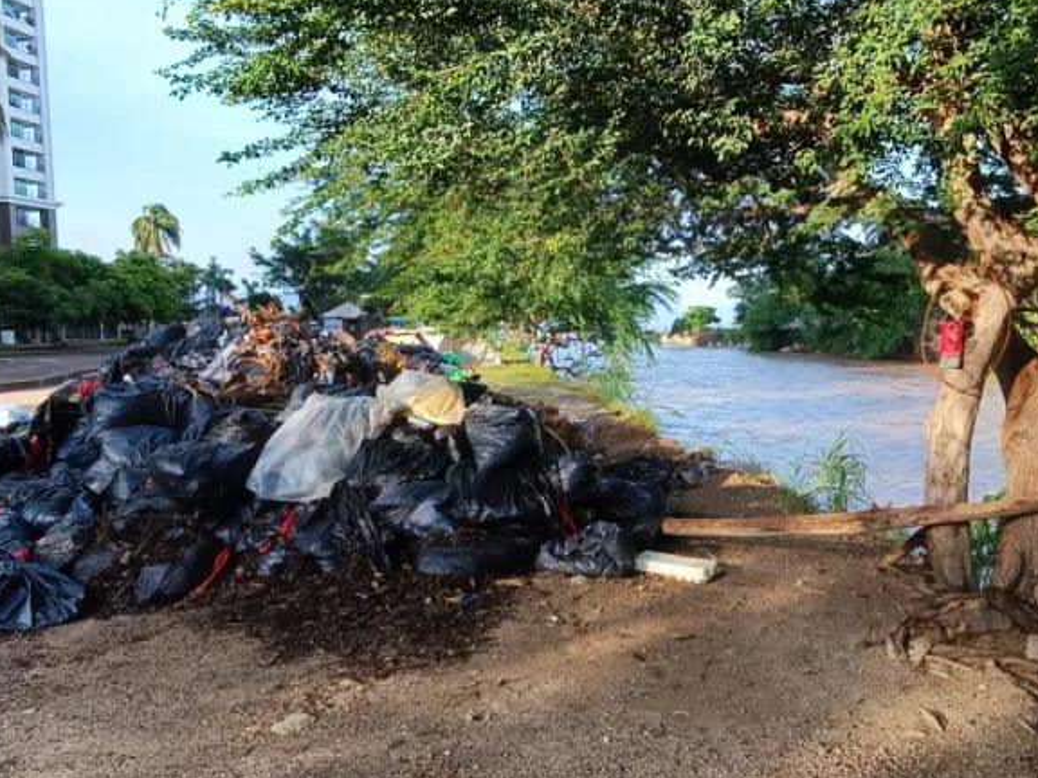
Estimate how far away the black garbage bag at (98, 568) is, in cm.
421.9
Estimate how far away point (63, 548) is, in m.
4.29
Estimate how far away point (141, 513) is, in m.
4.47
